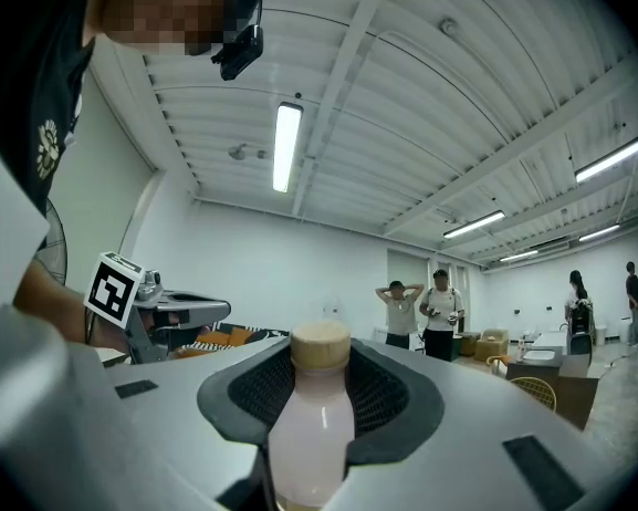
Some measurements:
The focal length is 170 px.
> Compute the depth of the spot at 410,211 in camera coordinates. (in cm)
~273.0 cm
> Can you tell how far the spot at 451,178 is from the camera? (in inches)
~73.6 in
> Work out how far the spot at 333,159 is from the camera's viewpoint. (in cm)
~197.8 cm
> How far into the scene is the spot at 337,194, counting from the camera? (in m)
~2.680 m
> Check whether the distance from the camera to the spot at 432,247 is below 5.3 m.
yes
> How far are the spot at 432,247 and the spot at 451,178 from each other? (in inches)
~98.2 in
